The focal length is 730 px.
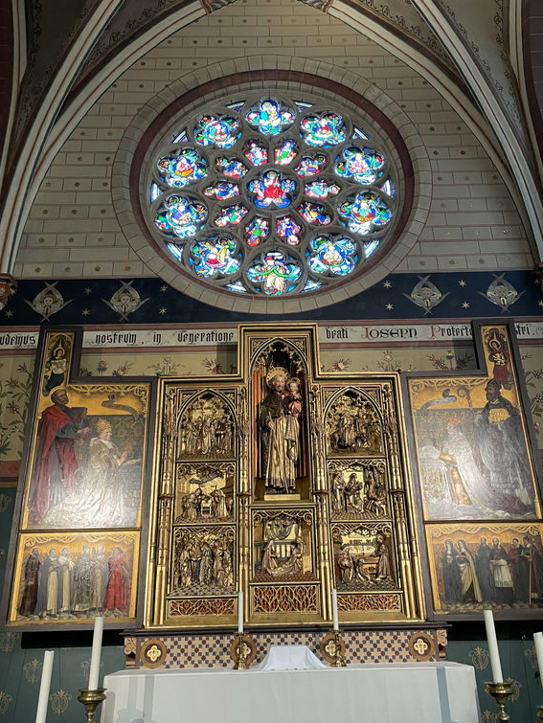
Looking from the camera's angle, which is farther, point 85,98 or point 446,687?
point 85,98

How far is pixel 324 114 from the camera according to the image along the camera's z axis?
1005 cm

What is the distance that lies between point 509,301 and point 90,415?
473 centimetres

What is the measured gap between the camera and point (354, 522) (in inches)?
268

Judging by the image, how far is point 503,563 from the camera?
6.69 m

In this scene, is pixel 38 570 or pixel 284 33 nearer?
pixel 38 570

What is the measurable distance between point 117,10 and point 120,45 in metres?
0.59

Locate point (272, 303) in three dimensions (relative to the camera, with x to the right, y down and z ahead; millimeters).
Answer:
(11, -664, 8324)

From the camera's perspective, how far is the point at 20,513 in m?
6.71

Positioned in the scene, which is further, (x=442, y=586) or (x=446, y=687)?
(x=442, y=586)

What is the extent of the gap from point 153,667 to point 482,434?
3.72 m

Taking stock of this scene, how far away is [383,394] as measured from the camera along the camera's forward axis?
724 cm

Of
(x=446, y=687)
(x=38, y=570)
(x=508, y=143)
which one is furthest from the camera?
(x=508, y=143)

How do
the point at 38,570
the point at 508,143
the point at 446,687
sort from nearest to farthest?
the point at 446,687 < the point at 38,570 < the point at 508,143

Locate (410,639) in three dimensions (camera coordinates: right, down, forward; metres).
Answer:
(1.17, 2.33, 6.16)

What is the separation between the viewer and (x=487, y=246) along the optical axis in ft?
28.1

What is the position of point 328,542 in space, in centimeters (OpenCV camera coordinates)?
(51, 164, 664)

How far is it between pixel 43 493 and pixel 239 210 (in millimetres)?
4459

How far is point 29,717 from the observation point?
6442mm

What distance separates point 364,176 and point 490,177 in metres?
1.60

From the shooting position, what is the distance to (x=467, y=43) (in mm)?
8982

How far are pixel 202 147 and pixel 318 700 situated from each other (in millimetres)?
7052

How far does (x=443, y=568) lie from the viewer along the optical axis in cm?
668
